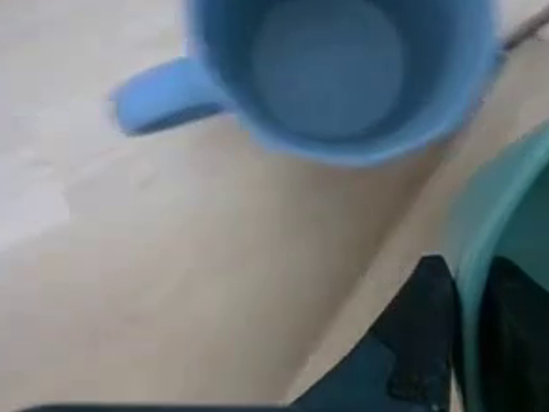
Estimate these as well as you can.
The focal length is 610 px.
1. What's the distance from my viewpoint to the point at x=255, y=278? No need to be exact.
That's 280mm.
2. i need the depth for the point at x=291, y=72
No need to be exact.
The point at x=291, y=72 sits about 268mm away.
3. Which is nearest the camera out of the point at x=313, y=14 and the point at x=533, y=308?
The point at x=533, y=308, it seems.
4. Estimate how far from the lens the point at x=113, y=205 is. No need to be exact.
Looks like 278mm.
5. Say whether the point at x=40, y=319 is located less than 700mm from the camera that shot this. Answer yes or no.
yes
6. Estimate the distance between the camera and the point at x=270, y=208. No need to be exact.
It's 279mm away.
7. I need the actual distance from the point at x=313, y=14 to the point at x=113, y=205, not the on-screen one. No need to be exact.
Around 119mm, point to point.
